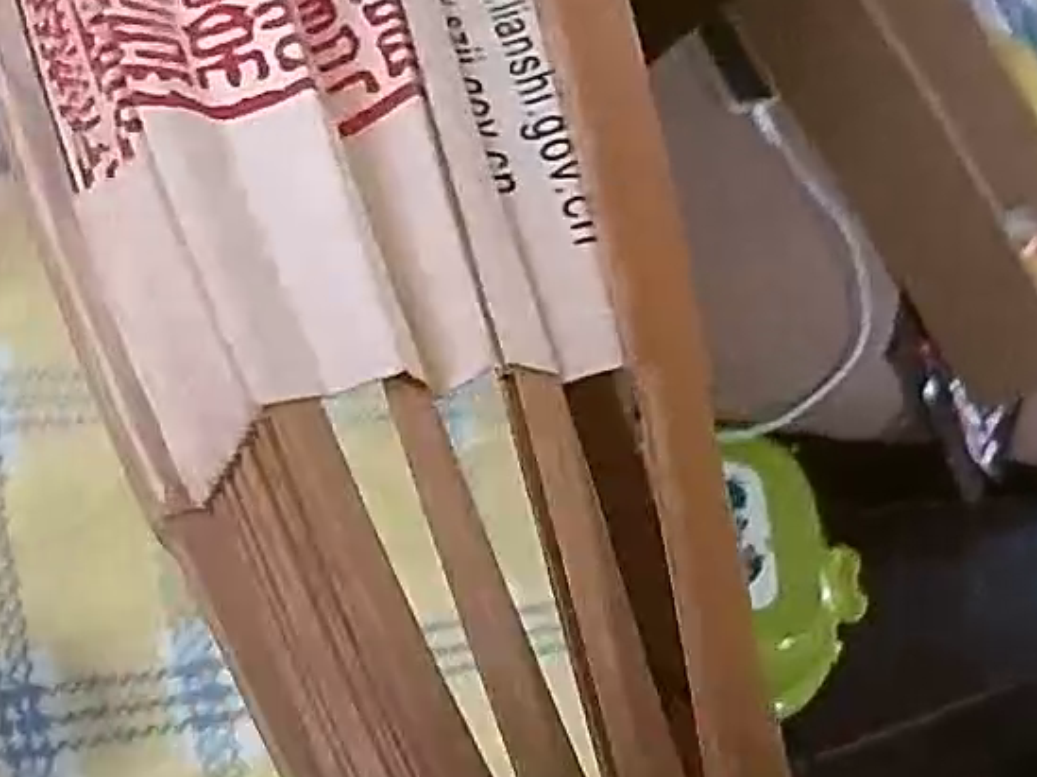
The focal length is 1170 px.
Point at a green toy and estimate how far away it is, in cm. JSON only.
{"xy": [796, 592], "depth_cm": 75.2}
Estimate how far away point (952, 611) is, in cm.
151.3
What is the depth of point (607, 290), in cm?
11.0
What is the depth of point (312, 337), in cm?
9.9
